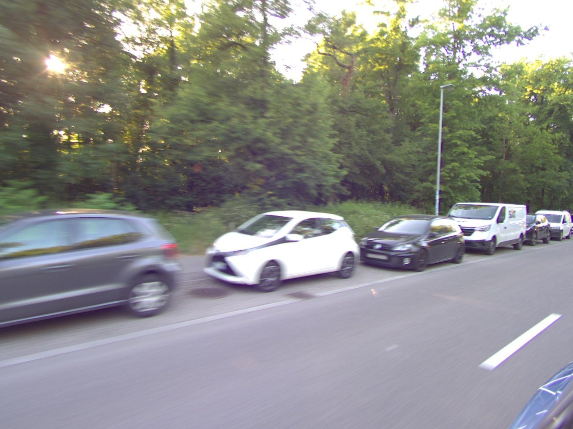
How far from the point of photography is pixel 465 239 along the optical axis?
11688mm

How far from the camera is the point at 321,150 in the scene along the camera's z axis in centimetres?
1515

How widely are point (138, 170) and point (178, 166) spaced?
2.26m

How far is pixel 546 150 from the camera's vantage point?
3542cm

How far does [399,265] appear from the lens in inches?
375

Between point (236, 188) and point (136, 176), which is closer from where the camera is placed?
point (136, 176)

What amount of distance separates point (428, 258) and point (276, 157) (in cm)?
559

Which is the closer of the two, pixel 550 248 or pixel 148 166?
pixel 550 248

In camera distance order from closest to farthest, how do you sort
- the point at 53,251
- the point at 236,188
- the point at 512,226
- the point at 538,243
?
the point at 53,251, the point at 512,226, the point at 538,243, the point at 236,188

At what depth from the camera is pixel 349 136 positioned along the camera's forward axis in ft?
65.5

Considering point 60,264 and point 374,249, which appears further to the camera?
point 374,249

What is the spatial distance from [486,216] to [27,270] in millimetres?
14991

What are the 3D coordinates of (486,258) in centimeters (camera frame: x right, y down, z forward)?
(661, 142, 1246)

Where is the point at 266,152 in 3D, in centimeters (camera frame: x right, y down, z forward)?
(-65, -194, 1166)

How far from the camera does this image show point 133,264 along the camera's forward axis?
15.7ft

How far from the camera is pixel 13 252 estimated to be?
406cm

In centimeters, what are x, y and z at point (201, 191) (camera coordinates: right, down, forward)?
(-496, -132, 2057)

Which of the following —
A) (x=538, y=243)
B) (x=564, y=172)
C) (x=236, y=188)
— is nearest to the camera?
(x=538, y=243)

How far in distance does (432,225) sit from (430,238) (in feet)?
1.33

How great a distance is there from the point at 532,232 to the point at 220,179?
16.4 metres

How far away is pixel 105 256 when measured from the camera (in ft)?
15.0

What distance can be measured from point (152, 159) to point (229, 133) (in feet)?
36.0

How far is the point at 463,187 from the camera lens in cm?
2381
